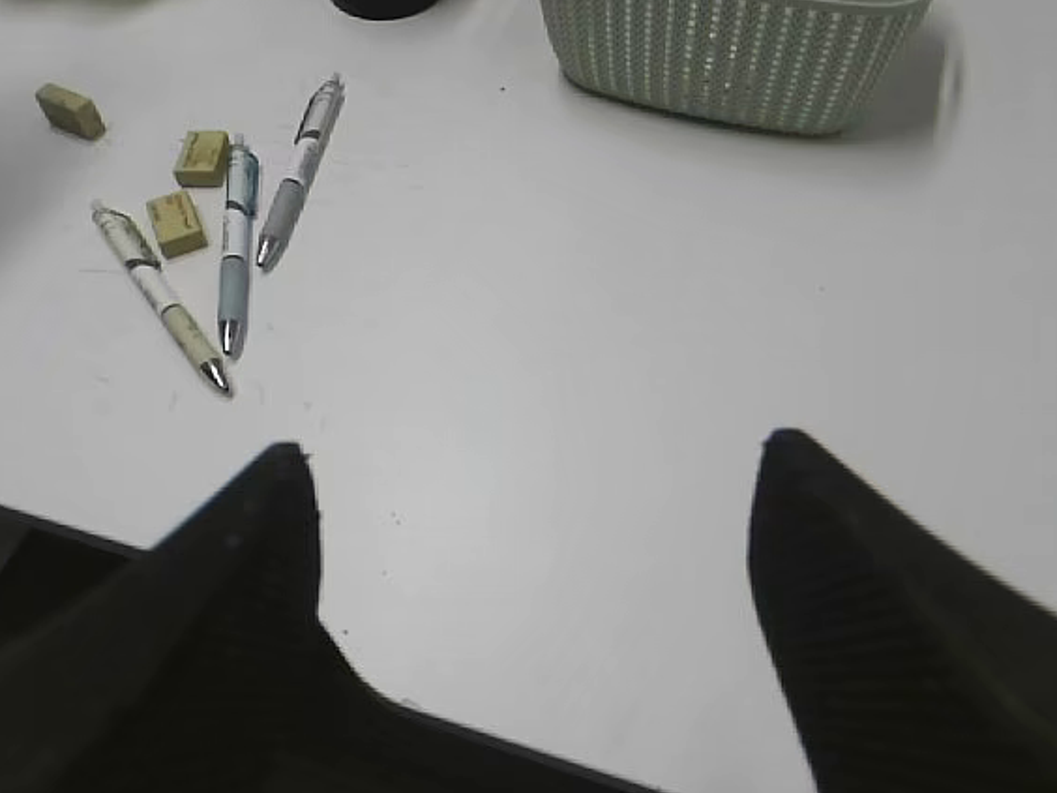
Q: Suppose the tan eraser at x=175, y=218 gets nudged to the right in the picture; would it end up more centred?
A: yes
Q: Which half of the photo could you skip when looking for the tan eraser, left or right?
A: right
